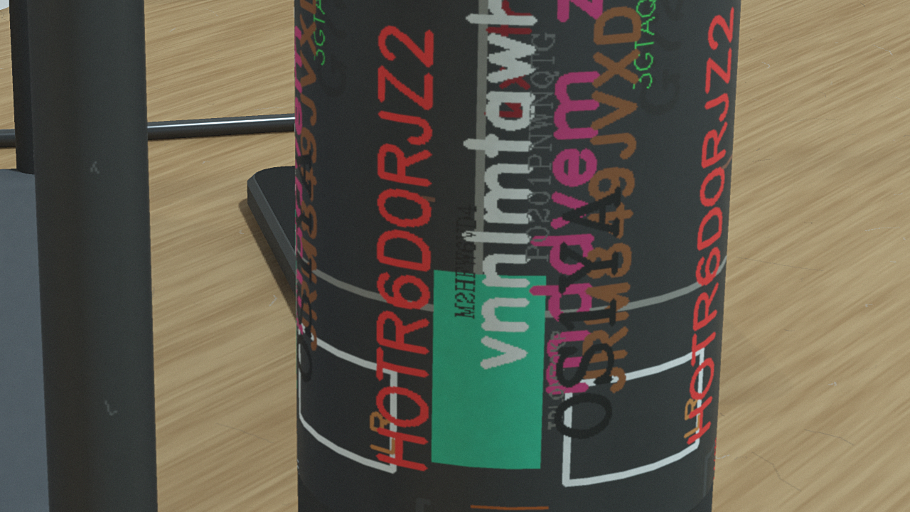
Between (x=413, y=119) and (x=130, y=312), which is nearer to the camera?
(x=130, y=312)

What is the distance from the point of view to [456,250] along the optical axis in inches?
11.54

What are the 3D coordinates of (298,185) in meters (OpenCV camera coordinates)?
(-0.021, -0.009, 0.313)

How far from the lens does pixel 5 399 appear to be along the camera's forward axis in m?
0.44

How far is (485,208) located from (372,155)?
0.054 feet

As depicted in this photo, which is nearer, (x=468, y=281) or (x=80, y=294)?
(x=80, y=294)

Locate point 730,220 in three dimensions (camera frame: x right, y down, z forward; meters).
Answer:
(0.069, -0.009, 0.578)

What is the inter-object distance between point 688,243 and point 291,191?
27.4cm

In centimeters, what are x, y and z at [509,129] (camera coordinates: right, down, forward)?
(0.7, -1.6, 28.7)

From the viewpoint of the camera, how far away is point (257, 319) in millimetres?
504

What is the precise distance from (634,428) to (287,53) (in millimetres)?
448

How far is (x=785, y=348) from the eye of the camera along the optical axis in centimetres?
49.2

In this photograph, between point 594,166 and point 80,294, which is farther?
point 594,166

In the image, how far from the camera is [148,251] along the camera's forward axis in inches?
10.58

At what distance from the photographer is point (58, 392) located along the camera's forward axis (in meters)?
0.27

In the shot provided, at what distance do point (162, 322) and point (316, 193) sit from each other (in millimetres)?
202

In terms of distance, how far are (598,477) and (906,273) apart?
0.830 feet

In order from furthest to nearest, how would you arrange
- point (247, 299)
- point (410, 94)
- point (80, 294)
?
point (247, 299) → point (410, 94) → point (80, 294)

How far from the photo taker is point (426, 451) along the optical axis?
303 millimetres

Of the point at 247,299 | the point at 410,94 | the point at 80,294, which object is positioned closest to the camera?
the point at 80,294

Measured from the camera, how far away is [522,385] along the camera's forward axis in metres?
0.30

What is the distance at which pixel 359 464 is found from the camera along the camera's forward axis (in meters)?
0.31
